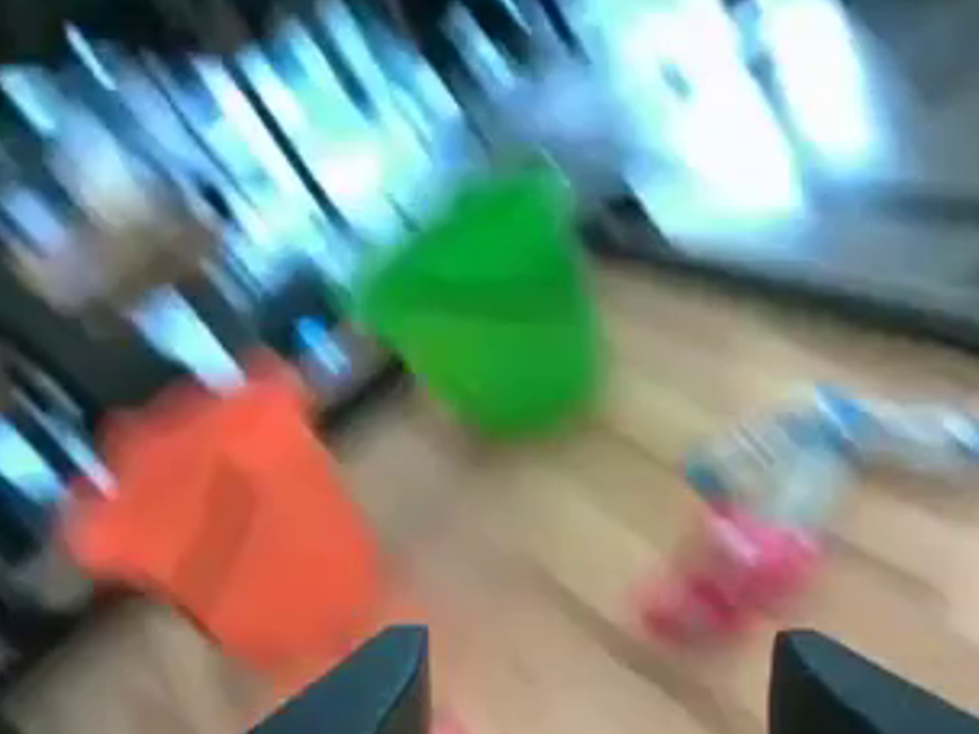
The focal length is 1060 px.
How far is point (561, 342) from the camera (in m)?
0.656
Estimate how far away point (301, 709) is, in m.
0.085
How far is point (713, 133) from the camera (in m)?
3.314
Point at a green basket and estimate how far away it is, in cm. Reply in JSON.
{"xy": [478, 304], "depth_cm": 61.0}
